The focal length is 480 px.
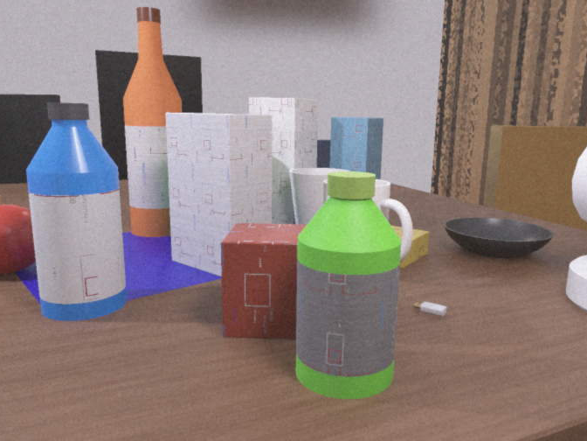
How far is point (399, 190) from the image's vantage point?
1127 millimetres

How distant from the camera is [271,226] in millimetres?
413

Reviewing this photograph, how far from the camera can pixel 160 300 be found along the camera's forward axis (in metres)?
0.451

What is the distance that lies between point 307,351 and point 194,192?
27.1 cm

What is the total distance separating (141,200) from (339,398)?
459mm

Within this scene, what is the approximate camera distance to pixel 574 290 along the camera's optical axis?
1.448 feet

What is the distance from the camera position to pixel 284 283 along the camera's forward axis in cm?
36.5

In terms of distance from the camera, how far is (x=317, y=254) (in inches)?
11.20

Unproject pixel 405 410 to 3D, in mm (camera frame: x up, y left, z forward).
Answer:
(-113, -67, 284)

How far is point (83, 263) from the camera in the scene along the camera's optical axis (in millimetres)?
398

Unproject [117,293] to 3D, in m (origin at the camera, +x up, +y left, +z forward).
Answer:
(-0.063, 0.153, 0.426)

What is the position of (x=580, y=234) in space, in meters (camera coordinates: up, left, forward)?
(-0.021, -0.439, 0.721)

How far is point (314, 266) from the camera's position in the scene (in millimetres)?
287

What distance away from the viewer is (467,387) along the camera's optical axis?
1.013 feet

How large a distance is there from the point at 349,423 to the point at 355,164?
1.561 ft
